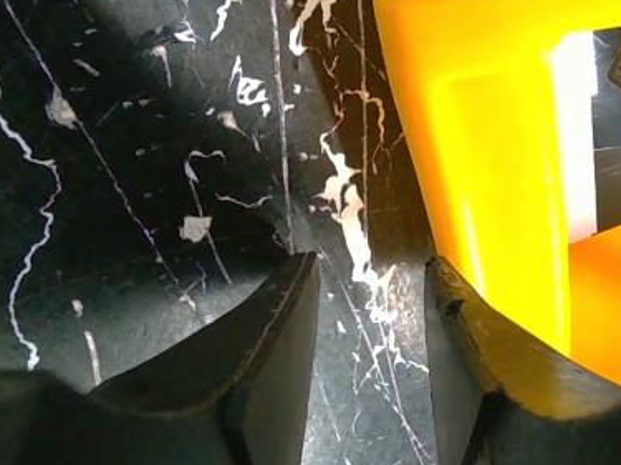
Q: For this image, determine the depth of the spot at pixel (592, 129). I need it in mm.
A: The camera is 157 millimeters from the spot at pixel (592, 129).
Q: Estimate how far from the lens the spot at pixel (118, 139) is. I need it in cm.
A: 11.8 centimeters, roughly.
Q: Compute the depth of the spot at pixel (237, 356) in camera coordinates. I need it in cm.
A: About 8.8 centimeters.
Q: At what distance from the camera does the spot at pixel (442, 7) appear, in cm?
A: Approximately 9.7 centimeters.
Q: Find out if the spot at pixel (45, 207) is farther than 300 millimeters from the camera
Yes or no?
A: No.
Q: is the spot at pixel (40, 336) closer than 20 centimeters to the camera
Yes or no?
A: Yes.
